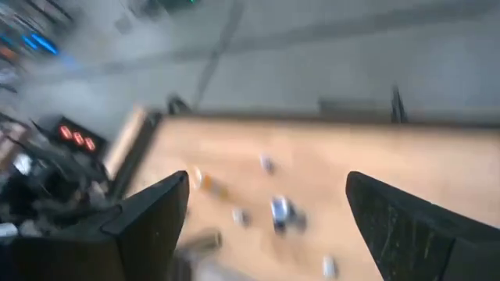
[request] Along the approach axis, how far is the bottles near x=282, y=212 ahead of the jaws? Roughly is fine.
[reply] 12 inches more.
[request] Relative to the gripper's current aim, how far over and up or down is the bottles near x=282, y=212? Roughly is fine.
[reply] Move 2 inches to the right and 10 inches down to align with the bottles near x=282, y=212.
